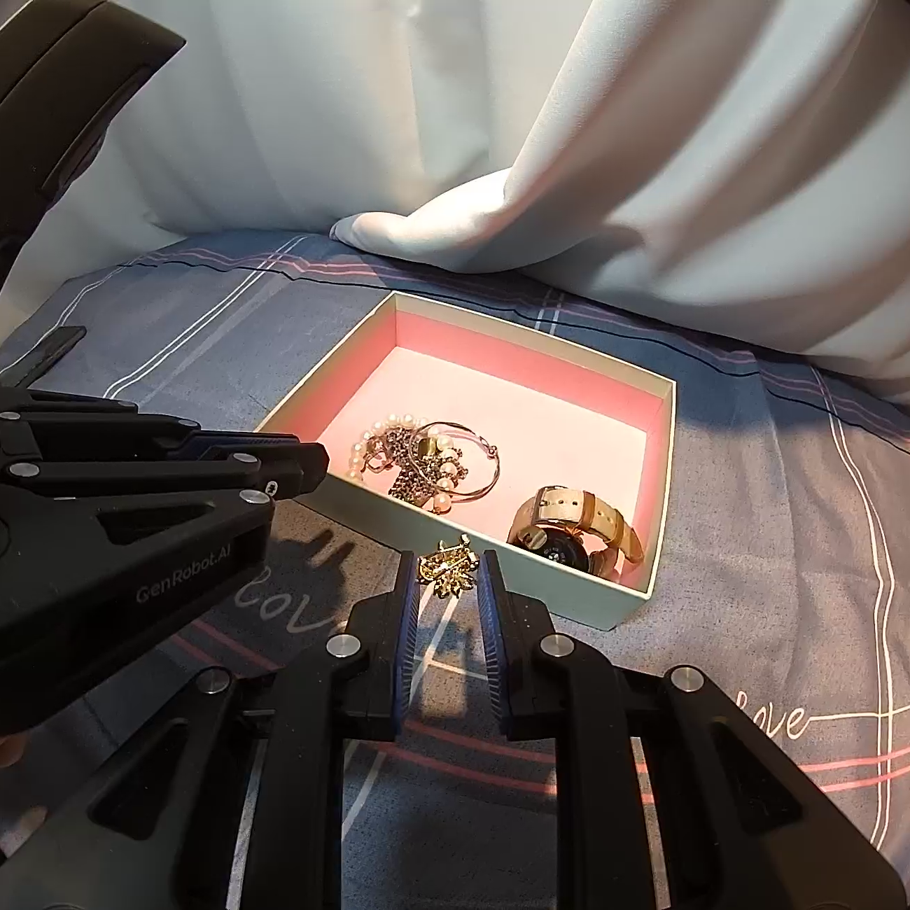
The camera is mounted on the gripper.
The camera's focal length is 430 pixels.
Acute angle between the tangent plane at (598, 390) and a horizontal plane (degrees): 89
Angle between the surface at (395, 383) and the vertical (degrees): 88
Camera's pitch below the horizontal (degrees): 51
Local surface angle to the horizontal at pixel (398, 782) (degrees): 0
